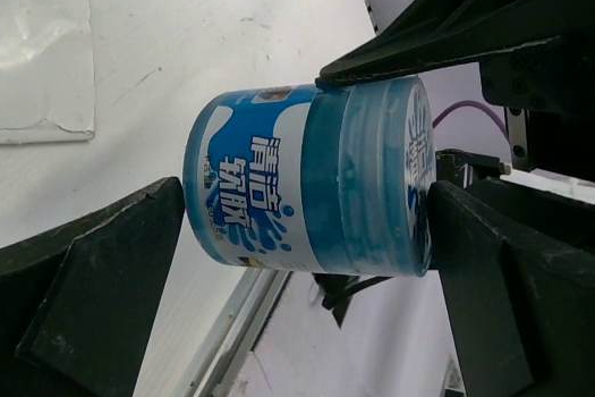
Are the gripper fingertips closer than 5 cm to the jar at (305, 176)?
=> Yes
